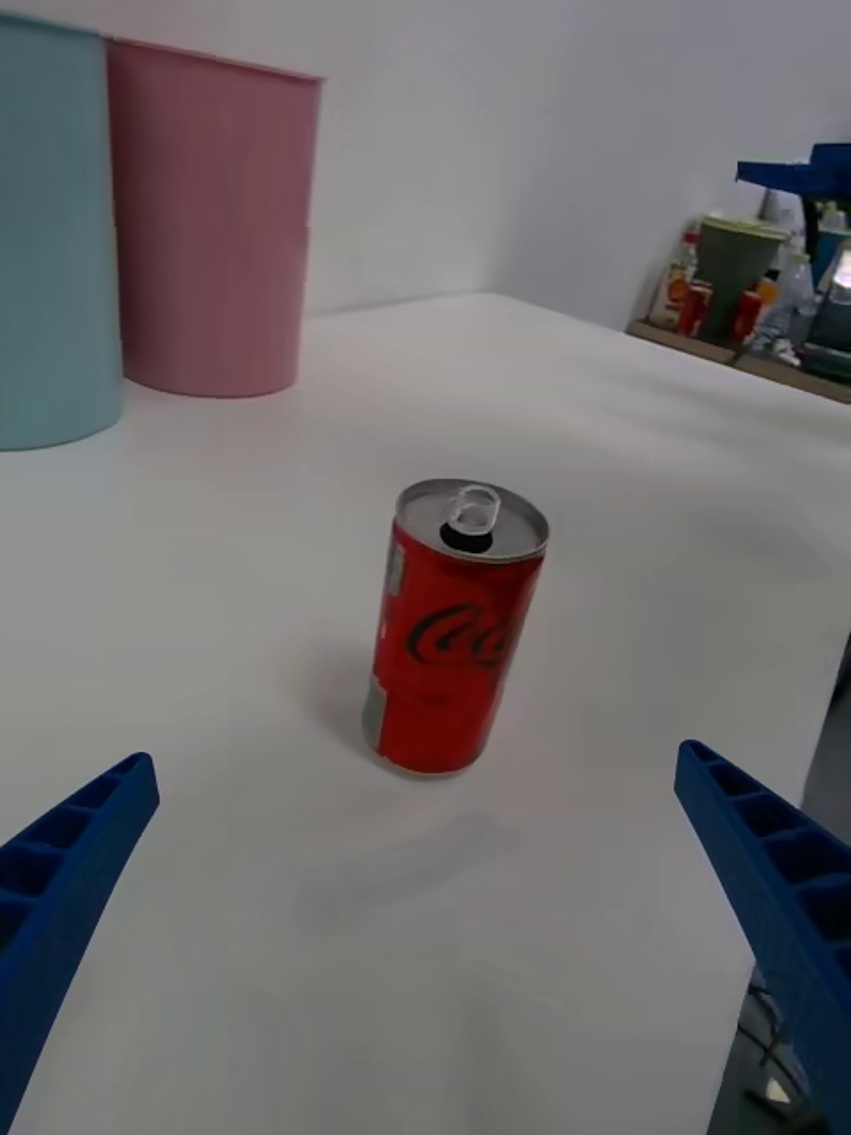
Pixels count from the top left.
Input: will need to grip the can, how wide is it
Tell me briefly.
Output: It measures about 48 mm.
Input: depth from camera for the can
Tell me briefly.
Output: Depth: 226 mm.
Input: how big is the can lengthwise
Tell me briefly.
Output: Around 110 mm, longest side.
